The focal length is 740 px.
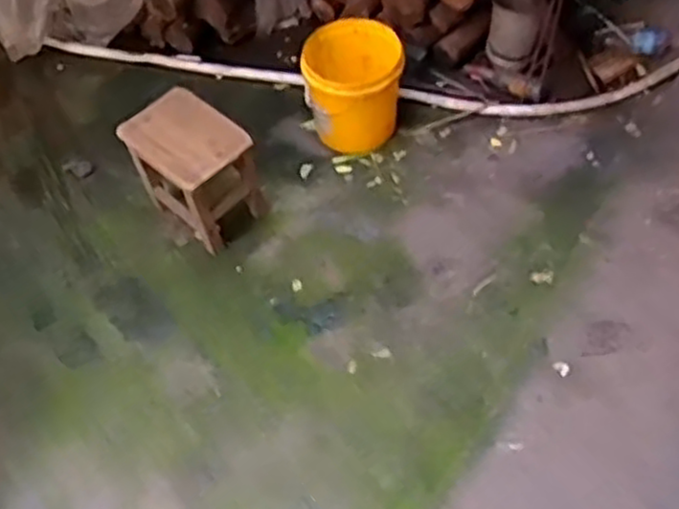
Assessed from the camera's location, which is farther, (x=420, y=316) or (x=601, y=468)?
(x=420, y=316)

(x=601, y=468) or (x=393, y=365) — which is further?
(x=393, y=365)

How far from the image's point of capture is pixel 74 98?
1987 mm

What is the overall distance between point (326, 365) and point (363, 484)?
0.28 metres

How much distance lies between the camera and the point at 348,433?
154.2 cm

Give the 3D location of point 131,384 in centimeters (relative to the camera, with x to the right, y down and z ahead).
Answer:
(-47.9, 29.8, 164.8)

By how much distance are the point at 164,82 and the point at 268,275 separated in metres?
0.68

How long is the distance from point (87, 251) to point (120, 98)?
45.6 centimetres

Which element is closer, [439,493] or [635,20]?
[439,493]

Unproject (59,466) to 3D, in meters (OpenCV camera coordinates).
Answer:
(-0.592, 0.448, 1.498)

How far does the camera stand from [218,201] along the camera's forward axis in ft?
5.88

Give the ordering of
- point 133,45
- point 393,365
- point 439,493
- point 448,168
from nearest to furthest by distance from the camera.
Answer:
point 439,493, point 393,365, point 448,168, point 133,45

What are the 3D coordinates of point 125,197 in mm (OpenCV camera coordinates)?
(-578, -152, 1959)

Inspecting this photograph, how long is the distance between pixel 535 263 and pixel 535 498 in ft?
1.87

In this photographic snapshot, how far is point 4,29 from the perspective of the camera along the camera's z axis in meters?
2.09

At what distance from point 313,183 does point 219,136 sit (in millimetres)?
359

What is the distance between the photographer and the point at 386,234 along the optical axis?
1868mm

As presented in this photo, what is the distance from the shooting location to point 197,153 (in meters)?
1.65

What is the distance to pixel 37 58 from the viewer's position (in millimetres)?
2185

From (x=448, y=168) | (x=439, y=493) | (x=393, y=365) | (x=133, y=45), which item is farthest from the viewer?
(x=133, y=45)

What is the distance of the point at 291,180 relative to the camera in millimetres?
1953

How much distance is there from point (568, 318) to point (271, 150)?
0.86 meters

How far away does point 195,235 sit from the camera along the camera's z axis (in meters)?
1.81
